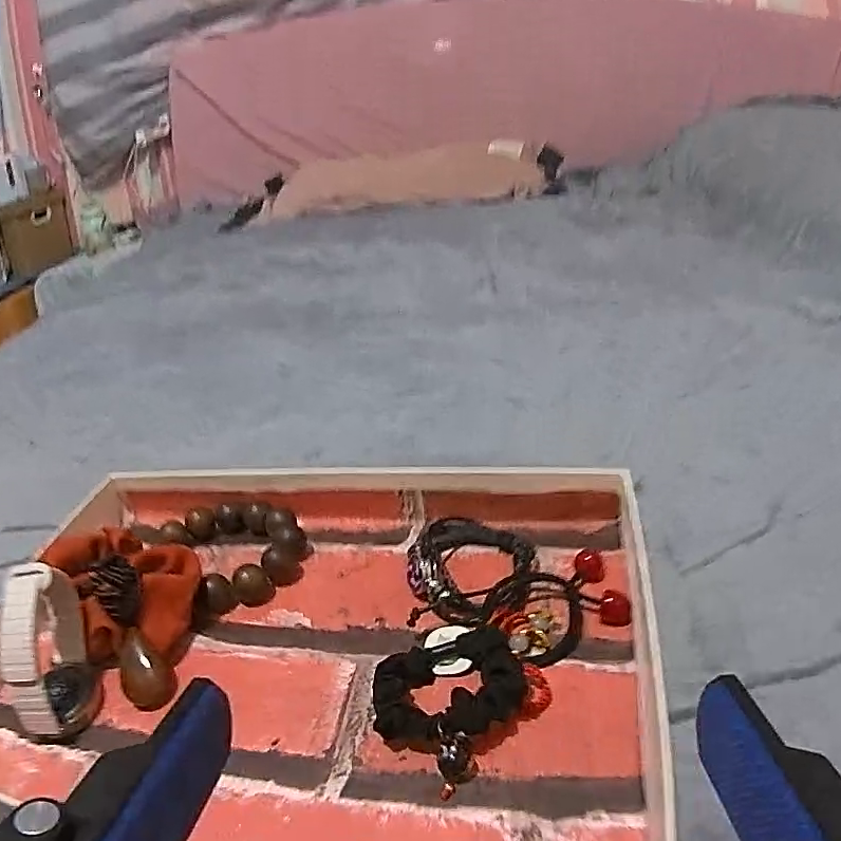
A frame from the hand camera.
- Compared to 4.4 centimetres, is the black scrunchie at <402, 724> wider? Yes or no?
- Yes.
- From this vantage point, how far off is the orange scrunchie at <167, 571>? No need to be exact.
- Its depth is about 30 centimetres.
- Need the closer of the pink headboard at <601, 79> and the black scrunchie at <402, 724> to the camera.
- The black scrunchie is closer.
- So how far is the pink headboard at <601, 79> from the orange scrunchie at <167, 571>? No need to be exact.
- It's about 170 centimetres.
